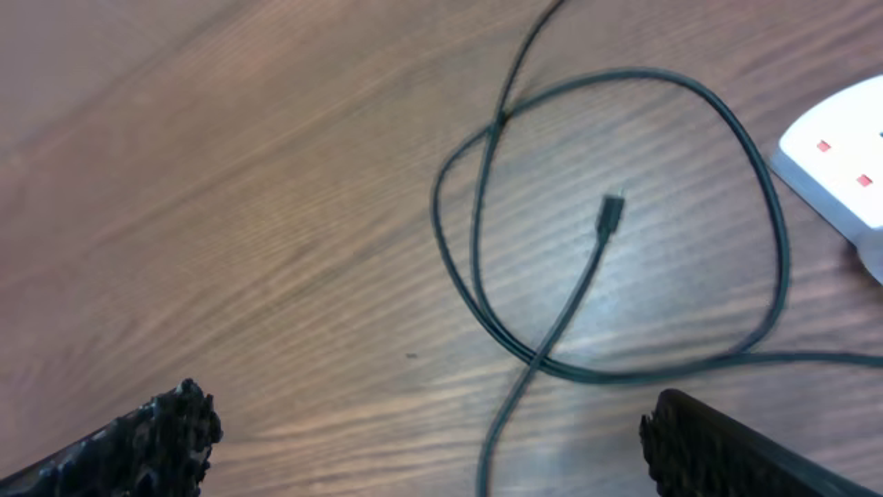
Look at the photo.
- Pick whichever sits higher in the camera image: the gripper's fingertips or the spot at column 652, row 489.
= The gripper's fingertips
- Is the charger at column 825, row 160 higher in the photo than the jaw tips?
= Yes
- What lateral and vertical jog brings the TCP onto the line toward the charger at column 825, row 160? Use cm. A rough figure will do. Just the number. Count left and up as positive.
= -18, +2
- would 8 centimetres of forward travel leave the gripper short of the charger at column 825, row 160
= Yes
